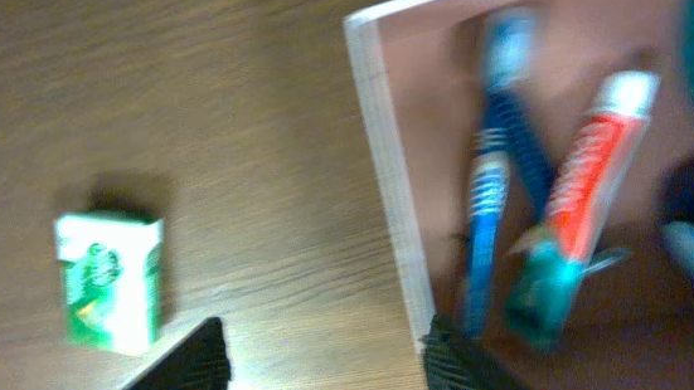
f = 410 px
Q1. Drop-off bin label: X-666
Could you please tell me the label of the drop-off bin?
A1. X-666

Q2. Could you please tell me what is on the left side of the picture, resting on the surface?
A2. It is a small white and green item that looks like a little box or packet.

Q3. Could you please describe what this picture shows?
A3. A blurry view of a wooden surface with a small white and green item on it, beside an open box or tray holding several objects, including blue ones and a red and green tube-like one.

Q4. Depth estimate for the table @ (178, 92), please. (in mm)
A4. About 243 millimetres

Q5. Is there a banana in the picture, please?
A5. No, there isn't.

